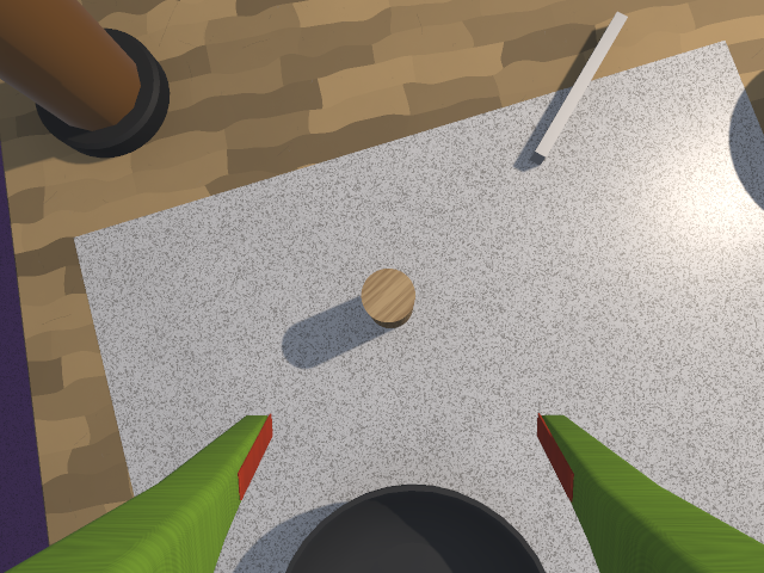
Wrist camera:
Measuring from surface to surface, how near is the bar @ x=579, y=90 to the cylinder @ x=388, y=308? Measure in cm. 12.7 cm
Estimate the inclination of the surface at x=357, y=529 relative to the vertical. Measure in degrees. 46 degrees
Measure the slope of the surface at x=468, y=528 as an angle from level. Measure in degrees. 45 degrees
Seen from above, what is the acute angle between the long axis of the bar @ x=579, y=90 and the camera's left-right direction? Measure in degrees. 59 degrees
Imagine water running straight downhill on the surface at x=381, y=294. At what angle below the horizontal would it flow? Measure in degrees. 0 degrees
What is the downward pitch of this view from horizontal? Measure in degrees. 83 degrees
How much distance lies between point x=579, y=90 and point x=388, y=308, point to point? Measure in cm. 20.8 cm
